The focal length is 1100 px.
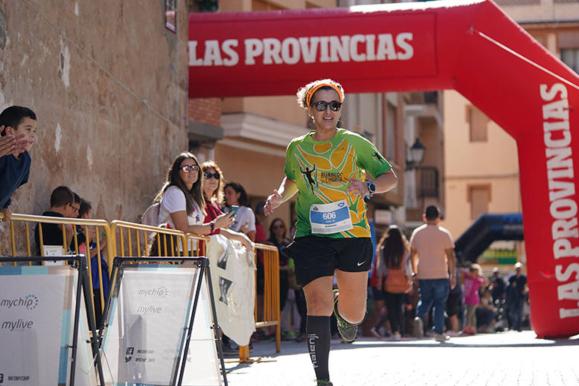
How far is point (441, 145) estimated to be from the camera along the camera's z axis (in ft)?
159

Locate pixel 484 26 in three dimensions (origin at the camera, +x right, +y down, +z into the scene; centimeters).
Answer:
(239, -205, 1359)

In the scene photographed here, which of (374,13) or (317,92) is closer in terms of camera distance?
(317,92)

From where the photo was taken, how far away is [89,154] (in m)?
10.6

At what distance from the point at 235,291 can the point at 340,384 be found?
2.01 m

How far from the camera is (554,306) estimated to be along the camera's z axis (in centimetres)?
1338

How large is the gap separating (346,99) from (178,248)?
2018 centimetres

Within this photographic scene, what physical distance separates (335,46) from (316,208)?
7.66 m

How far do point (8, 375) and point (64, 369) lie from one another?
0.91ft

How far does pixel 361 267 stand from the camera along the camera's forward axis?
676 cm

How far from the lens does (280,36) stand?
14.3 meters

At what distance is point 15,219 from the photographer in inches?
247

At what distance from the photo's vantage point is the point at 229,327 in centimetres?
919

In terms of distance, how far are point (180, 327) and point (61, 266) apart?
4.58ft

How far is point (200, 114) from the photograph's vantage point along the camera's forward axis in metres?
21.6

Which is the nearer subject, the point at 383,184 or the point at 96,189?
the point at 383,184

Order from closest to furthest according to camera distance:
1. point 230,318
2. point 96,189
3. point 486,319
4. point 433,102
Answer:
point 230,318, point 96,189, point 486,319, point 433,102

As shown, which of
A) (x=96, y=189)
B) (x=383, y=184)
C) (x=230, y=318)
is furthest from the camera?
(x=96, y=189)

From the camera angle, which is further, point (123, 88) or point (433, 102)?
point (433, 102)

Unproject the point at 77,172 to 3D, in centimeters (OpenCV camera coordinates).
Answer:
(-196, -19, 1027)

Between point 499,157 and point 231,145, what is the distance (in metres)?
31.1

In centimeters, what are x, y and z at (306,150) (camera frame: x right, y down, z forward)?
(10, -26, 681)

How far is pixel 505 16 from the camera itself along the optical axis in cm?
1371
